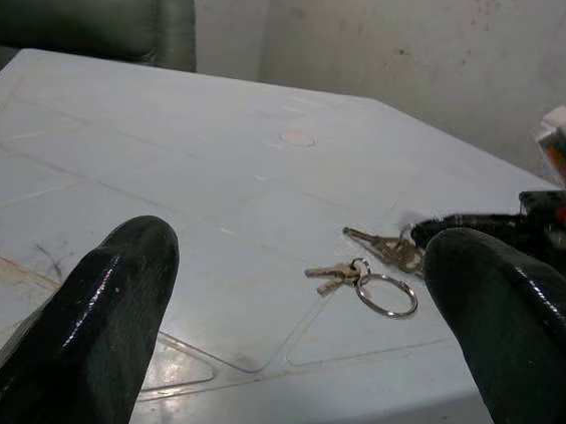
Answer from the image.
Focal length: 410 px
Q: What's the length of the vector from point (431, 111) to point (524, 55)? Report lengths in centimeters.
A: 20.3 cm
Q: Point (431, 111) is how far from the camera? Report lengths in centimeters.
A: 92.0 cm
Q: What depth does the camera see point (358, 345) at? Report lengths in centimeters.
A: 22.9 cm
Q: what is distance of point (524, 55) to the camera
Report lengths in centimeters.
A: 79.2 cm
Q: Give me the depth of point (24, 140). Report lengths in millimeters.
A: 367 mm
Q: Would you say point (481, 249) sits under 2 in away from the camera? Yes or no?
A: no
